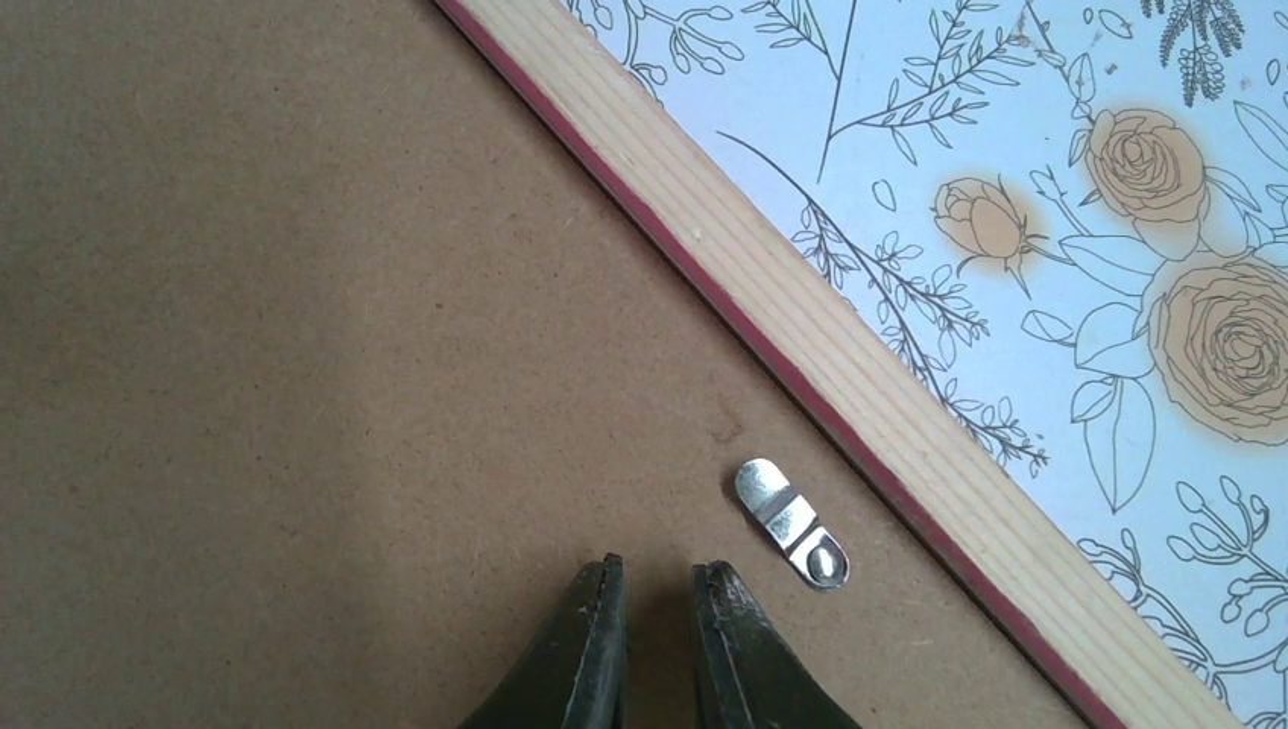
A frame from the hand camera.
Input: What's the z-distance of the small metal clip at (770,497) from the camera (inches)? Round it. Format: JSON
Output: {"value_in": 4}
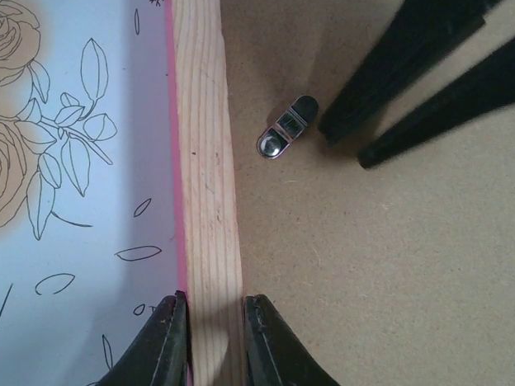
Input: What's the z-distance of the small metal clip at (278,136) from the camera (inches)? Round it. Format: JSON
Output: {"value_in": 4}
